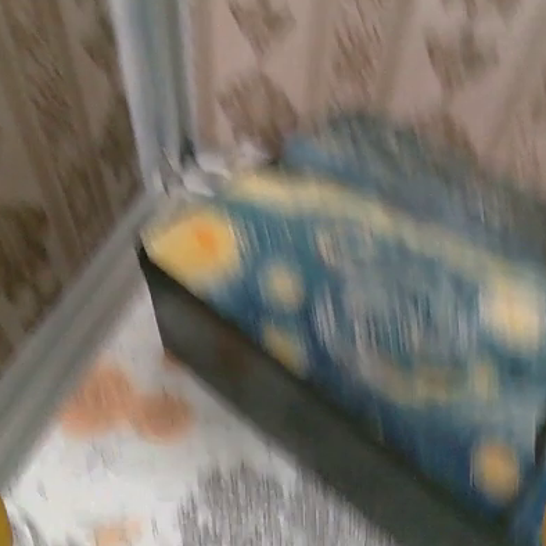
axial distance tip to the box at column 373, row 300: 14.3 centimeters
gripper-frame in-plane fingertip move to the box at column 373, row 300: 4.4 centimeters to the right; 2.4 centimeters down
